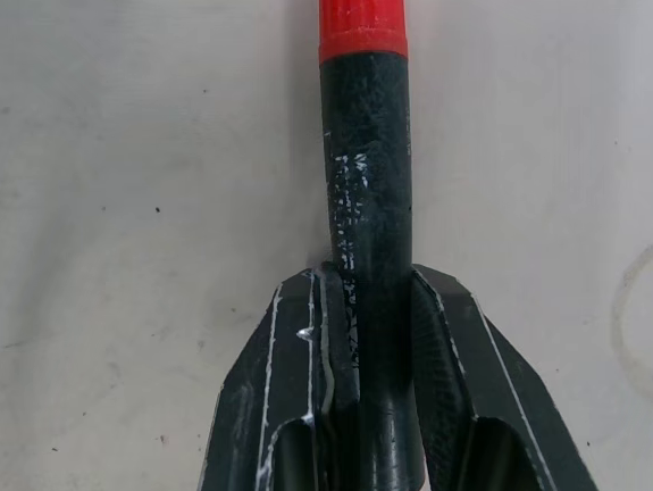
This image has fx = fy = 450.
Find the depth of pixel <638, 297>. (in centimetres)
11.6 centimetres

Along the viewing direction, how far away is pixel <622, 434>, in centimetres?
12.1 centimetres

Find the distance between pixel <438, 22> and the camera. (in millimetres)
96 millimetres

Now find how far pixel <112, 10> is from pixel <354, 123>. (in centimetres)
5.5 centimetres

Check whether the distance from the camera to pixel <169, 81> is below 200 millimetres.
yes

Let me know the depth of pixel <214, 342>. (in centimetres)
10.2 centimetres

